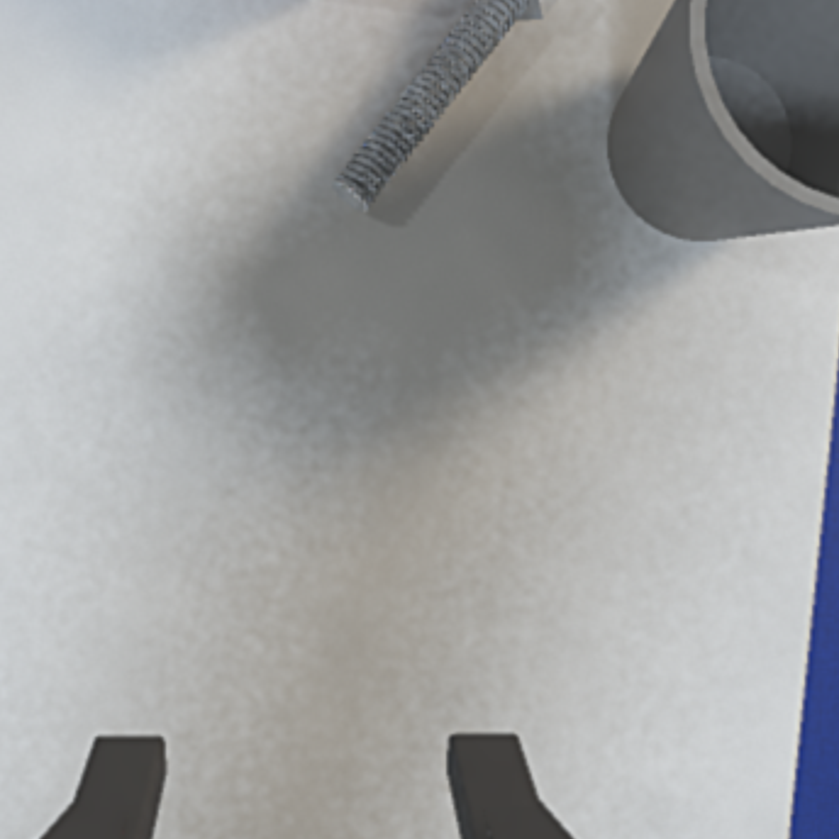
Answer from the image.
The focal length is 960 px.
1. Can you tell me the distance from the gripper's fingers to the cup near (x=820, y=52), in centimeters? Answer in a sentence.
Right now, the cup near (x=820, y=52) is 21.5 cm from the gripper tips.
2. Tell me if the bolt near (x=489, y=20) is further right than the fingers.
yes
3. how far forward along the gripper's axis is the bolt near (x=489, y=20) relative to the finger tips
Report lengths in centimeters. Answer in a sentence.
Only counting the approach direction, the bolt near (x=489, y=20) is forward of the fingertip plane by 14.6 cm.
